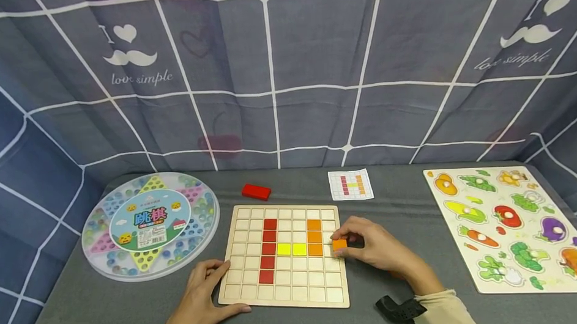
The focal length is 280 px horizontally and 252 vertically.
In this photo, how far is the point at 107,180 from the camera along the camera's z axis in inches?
26.02

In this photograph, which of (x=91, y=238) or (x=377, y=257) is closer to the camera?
(x=377, y=257)

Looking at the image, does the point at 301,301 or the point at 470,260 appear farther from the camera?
the point at 470,260

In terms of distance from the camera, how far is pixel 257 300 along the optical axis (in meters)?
0.462

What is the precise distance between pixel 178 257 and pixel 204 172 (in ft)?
0.846

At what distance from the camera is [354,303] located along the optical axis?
0.457m

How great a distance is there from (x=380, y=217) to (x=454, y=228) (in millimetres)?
136

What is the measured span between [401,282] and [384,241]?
4.06 inches

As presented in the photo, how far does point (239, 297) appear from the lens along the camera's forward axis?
0.463 m

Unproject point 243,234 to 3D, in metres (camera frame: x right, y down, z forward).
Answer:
(-0.091, 0.163, 0.553)

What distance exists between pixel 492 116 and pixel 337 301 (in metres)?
0.495

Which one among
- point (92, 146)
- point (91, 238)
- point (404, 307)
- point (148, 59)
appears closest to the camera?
point (404, 307)

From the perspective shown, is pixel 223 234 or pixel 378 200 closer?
pixel 223 234

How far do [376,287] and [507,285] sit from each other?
21.2cm

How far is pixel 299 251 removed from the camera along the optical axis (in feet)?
1.720

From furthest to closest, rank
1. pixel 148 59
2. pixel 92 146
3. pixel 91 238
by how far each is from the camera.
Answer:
pixel 92 146, pixel 91 238, pixel 148 59

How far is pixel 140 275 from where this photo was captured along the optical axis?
48.7 cm

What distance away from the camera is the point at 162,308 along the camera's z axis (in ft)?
1.504

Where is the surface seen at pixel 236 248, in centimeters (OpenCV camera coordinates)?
(-10.1, 18.8, 53.3)

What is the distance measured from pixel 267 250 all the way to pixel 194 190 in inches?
9.12

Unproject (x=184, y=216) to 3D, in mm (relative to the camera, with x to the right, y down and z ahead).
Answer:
(-220, 127, 574)

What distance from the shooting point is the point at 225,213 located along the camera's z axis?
59.1cm

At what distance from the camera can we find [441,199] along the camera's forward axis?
606 mm
